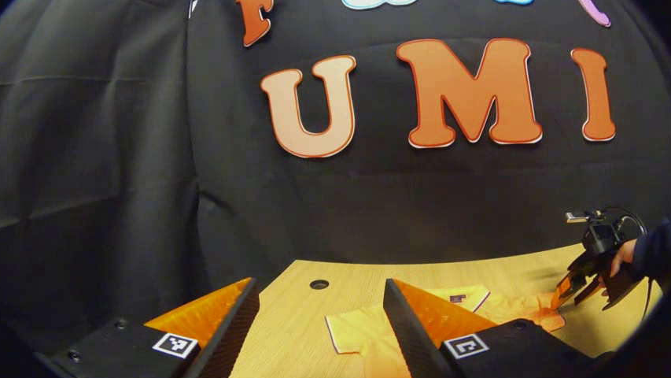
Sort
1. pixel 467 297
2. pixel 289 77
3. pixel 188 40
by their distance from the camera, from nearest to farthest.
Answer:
pixel 467 297, pixel 289 77, pixel 188 40

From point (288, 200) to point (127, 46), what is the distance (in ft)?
3.295

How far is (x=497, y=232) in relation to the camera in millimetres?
649

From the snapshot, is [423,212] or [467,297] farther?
[423,212]

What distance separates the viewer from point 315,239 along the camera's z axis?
0.832 metres

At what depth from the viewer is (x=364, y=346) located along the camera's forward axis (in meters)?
0.427

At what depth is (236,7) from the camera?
2.501 ft

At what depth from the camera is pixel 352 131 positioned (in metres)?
0.716

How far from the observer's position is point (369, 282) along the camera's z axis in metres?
0.696

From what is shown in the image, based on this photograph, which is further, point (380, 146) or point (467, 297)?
point (380, 146)

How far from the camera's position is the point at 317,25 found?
26.30 inches

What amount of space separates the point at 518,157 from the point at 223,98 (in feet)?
3.378

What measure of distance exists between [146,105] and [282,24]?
62.5 centimetres

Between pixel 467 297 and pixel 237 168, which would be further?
pixel 237 168

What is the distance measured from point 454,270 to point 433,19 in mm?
867

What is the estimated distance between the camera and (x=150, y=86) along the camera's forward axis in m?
0.733

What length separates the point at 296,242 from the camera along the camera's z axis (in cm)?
85.6

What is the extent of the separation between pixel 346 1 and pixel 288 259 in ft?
3.494

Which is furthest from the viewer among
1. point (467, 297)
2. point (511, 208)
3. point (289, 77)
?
point (289, 77)

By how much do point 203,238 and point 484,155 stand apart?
1058mm

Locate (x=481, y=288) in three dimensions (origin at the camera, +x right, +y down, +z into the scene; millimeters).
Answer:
(382, 299, 530)

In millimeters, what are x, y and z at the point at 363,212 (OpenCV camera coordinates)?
(84, 81, 759)

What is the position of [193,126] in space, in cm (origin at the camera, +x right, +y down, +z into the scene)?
(-59.7, -29.3, 90.3)
